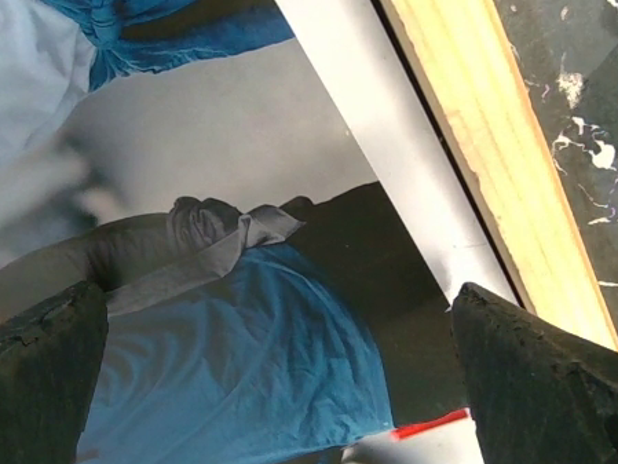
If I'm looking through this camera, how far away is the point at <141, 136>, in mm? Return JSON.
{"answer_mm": 128}
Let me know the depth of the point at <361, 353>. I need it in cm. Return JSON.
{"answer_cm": 17.0}
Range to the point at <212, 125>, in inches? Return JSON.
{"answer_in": 5.1}
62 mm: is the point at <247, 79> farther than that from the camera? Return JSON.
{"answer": true}
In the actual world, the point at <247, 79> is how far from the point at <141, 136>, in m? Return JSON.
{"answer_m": 0.026}
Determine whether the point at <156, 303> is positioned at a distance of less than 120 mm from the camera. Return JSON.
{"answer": false}
